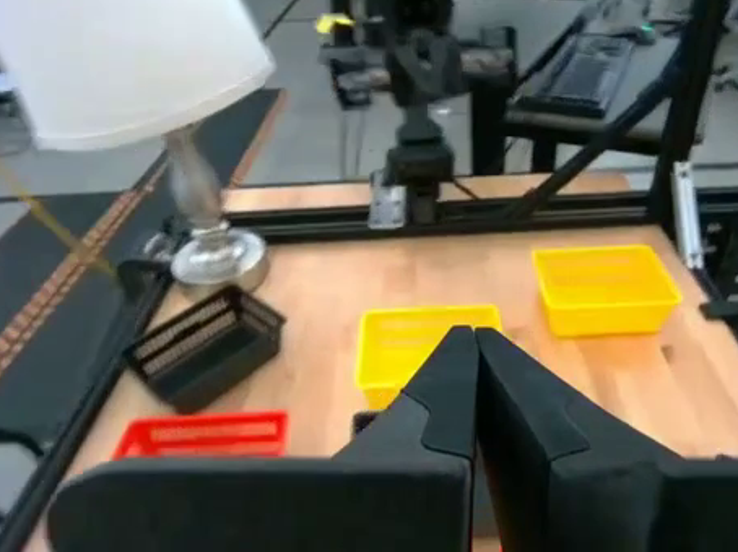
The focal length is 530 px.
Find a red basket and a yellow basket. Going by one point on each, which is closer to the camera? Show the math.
Red basket: at (217, 435), depth: about 49.4 cm
Yellow basket: at (607, 309), depth: about 59.3 cm
Compare the depths: 49.4 < 59.3
Closer: red basket
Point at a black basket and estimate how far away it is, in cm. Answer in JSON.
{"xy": [202, 351], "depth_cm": 61.6}
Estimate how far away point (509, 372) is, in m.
0.083
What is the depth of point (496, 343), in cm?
9.7
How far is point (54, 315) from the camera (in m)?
1.935
